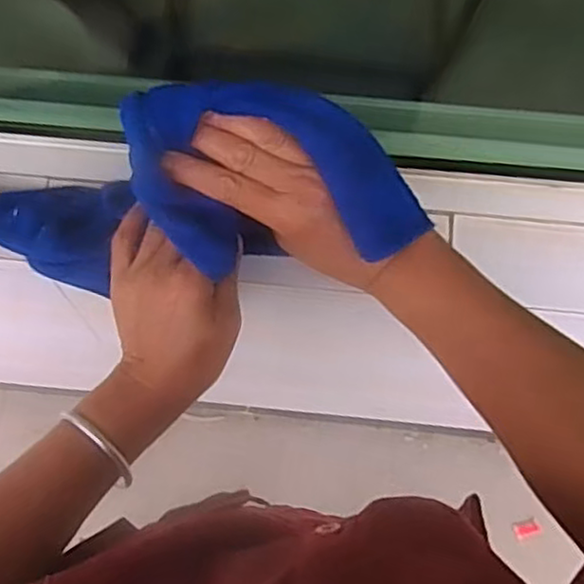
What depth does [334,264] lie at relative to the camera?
0.442 metres

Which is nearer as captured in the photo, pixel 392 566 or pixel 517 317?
pixel 392 566

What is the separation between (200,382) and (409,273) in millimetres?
150

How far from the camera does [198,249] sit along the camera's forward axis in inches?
17.04

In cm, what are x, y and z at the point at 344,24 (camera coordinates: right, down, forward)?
(13.5, -72.8, 188.5)

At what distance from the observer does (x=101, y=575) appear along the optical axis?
0.288 metres

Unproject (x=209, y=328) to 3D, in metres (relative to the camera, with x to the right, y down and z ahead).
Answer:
(-0.055, 0.024, 0.438)

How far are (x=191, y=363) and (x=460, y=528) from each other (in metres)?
0.186

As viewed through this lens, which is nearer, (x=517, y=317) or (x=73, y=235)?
(x=517, y=317)

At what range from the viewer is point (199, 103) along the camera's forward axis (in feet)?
1.324

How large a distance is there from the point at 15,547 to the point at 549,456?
312 mm

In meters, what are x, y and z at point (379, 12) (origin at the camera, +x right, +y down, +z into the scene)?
(0.230, -0.761, 1.901)

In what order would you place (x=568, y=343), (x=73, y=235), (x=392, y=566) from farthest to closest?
(x=73, y=235)
(x=568, y=343)
(x=392, y=566)

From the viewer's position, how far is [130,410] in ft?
1.412

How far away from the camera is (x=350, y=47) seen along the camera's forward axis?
1919 mm

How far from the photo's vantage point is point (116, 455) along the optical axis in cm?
42.2

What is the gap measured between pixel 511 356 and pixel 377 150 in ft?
0.492

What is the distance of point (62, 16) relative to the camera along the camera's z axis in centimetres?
169.4

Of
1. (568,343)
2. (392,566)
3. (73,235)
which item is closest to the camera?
(392,566)

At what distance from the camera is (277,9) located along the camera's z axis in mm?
1808

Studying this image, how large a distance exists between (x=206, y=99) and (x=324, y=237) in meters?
0.111

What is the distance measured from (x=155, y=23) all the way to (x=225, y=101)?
1.425 m
